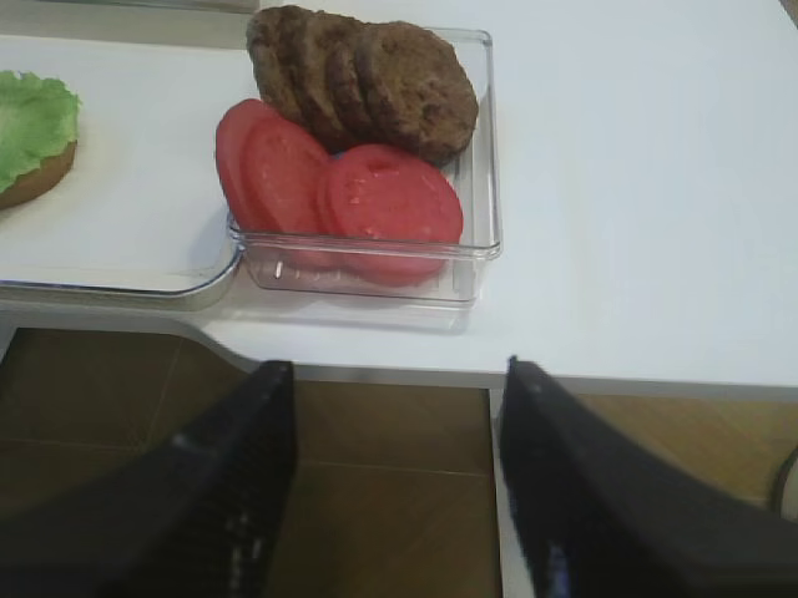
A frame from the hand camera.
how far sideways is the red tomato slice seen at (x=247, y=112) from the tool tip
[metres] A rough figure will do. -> About 0.08 metres to the left, I think.
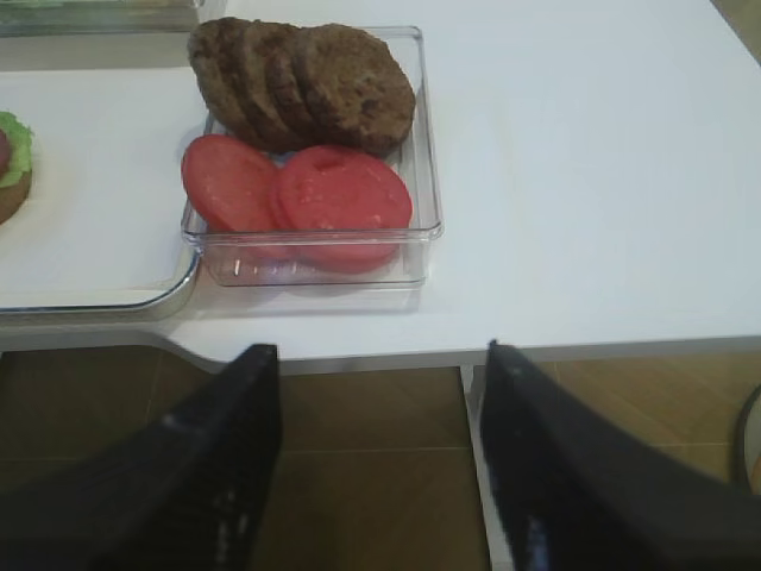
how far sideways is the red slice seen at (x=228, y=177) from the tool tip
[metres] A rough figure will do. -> About 0.08 metres to the left, I think.
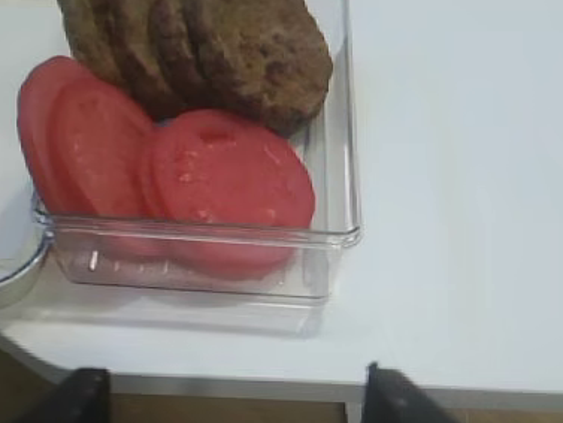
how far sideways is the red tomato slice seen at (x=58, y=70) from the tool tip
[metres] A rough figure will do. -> About 0.08 metres to the left, I think.
